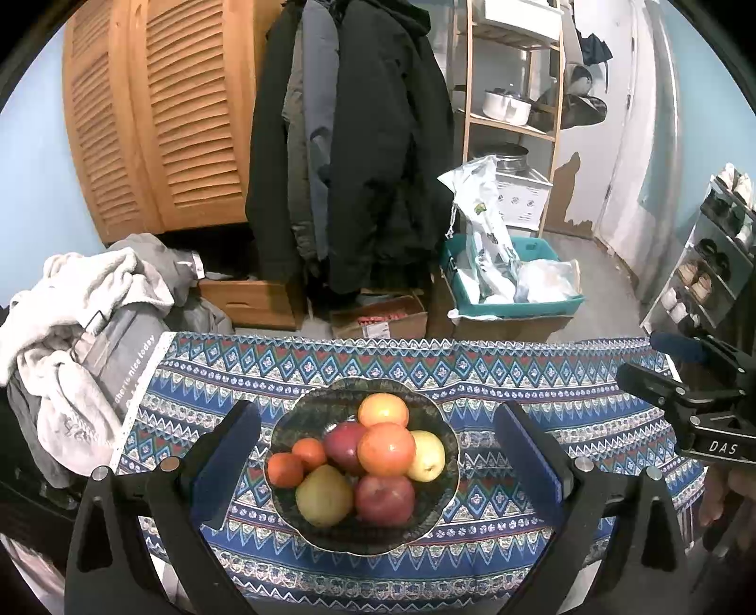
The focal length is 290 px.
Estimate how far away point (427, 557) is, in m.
0.261
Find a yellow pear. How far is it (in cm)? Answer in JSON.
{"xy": [429, 462], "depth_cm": 30.2}
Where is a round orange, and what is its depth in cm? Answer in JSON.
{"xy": [379, 406], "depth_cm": 35.9}
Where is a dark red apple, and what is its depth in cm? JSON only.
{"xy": [384, 500], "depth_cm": 27.3}
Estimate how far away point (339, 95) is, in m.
0.424
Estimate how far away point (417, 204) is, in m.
0.628
